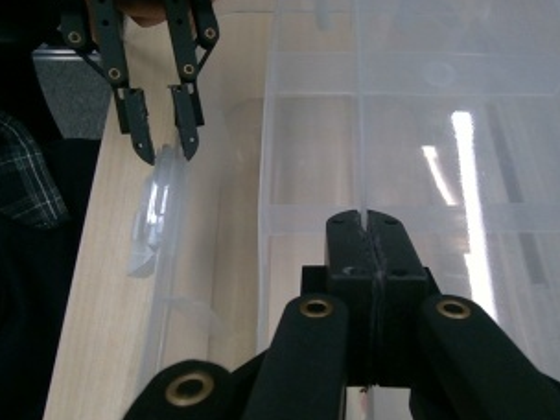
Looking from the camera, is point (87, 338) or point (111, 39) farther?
point (87, 338)

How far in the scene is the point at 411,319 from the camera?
7.5cm

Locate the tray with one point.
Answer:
(500, 159)

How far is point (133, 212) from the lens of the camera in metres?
0.34

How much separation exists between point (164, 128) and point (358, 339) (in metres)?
0.33

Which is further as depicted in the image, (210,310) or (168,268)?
(210,310)

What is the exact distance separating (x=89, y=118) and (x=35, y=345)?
1001mm

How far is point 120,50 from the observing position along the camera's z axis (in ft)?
0.69

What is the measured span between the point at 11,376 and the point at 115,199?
0.17 metres

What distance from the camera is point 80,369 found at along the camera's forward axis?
0.931 feet

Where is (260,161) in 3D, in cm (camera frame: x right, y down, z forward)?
(-1.5, -4.2, 35.0)

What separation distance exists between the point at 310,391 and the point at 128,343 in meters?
0.27

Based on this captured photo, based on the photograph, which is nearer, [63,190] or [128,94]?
[128,94]

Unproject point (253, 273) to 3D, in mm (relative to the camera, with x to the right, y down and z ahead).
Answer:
(-19, 48, 305)

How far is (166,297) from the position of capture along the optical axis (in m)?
0.21

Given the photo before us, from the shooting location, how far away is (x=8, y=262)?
36.8 centimetres

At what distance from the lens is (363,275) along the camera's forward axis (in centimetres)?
7.8

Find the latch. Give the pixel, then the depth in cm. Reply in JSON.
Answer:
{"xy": [155, 201], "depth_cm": 22.3}

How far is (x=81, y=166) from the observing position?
1.312 ft
